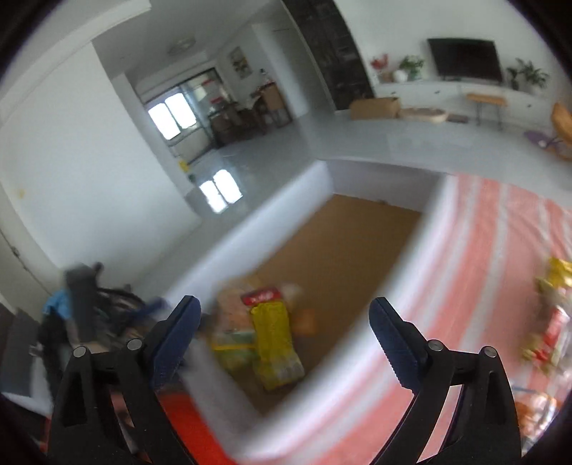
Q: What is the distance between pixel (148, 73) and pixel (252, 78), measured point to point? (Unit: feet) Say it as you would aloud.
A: Eight feet.
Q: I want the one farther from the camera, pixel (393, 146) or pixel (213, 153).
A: Pixel (213, 153).
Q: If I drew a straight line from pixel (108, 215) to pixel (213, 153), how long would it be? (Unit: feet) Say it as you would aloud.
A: Eleven feet.
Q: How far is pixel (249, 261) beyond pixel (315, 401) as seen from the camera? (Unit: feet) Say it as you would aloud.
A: One foot.
